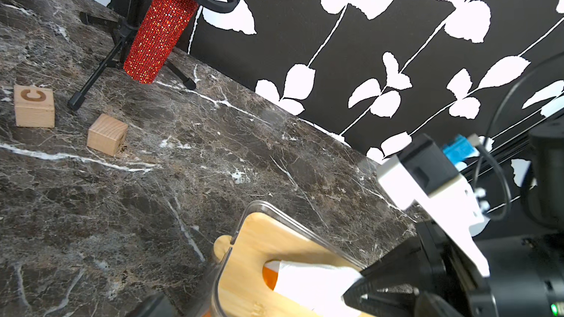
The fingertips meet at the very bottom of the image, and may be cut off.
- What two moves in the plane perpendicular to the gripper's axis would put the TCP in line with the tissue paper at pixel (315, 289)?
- right by 2.0 cm; down by 11.1 cm
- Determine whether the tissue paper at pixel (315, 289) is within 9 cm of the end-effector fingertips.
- no
